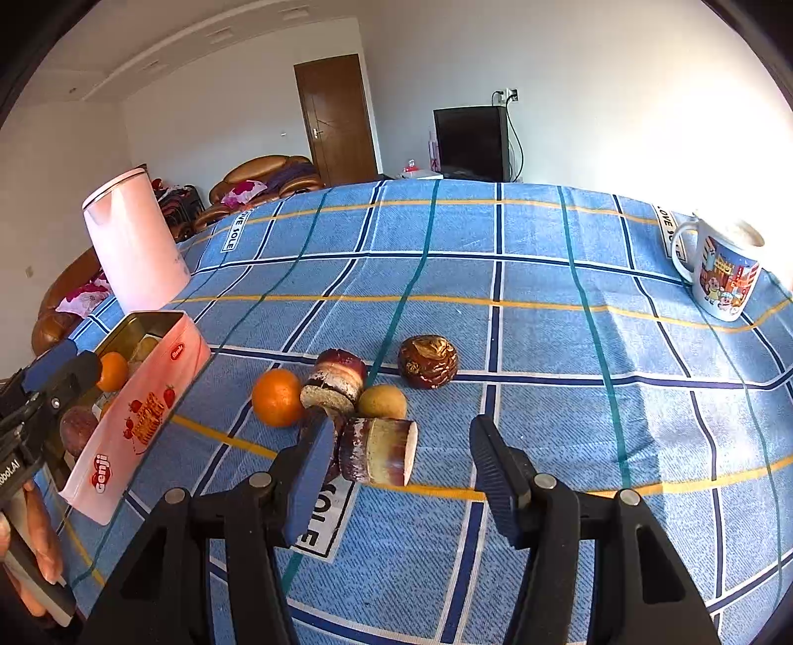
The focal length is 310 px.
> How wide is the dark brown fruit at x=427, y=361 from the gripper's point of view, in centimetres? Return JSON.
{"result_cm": 3.7}
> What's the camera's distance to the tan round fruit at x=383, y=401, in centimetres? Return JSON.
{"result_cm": 15.7}
